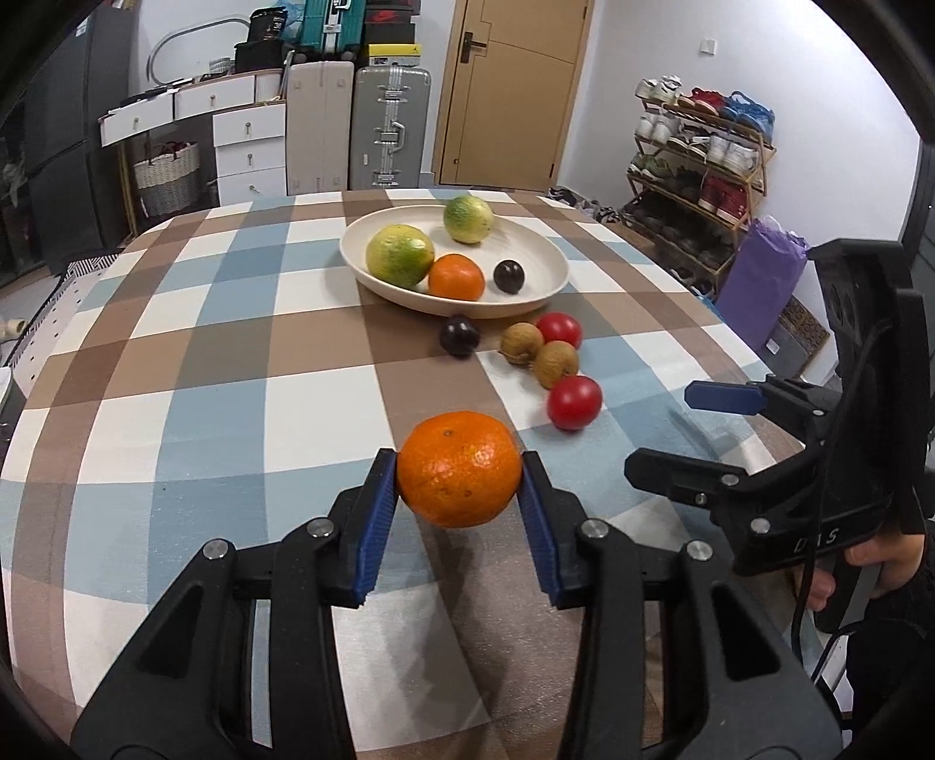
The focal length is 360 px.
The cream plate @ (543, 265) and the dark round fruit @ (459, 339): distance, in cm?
15.8 centimetres
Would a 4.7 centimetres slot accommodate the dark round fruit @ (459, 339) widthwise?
yes
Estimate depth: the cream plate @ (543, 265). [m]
0.327 metres
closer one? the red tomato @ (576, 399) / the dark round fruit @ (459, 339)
the red tomato
